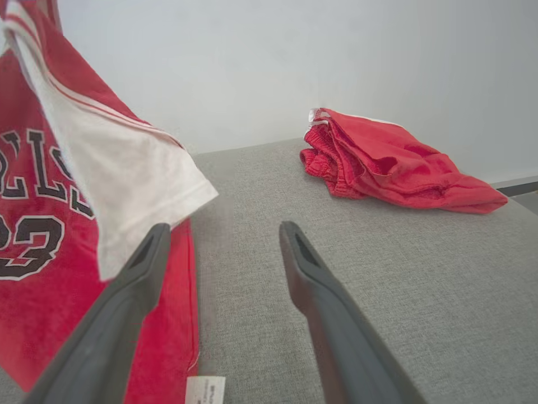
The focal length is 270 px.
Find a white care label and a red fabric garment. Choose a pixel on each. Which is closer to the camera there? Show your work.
White care label: at (204, 386), depth ≈ 15.5 cm
Red fabric garment: at (371, 161), depth ≈ 24.7 cm
Depths: 15.5 < 24.7
Closer: white care label
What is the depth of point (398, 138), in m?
0.305
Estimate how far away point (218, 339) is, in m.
0.180
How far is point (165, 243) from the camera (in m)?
0.103
